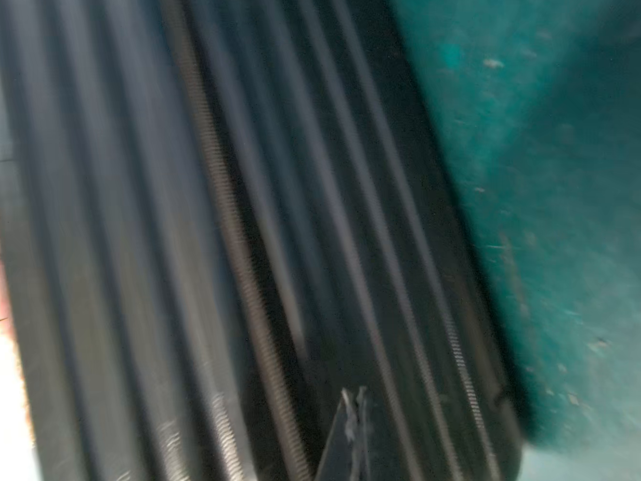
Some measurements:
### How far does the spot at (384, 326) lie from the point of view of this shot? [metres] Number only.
0.150

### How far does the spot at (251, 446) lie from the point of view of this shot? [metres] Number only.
0.126

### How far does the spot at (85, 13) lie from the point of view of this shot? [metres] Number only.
0.139

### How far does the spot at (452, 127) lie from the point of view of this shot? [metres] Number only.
0.158

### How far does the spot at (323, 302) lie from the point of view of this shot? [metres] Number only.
0.145

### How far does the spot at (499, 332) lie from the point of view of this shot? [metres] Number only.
0.167

